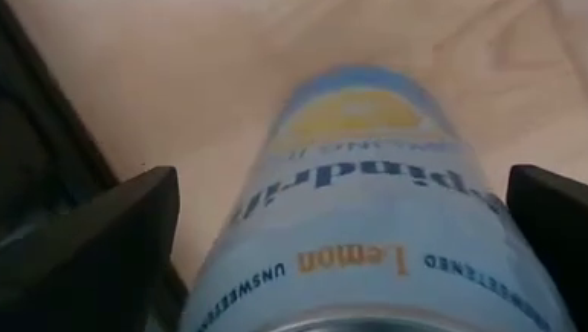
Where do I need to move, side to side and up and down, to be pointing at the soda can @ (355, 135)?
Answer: 0.2 centimeters to the right, 1.6 centimeters up
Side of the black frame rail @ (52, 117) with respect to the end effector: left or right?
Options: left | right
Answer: left
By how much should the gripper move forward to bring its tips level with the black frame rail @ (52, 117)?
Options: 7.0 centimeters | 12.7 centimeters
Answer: 7.0 centimeters
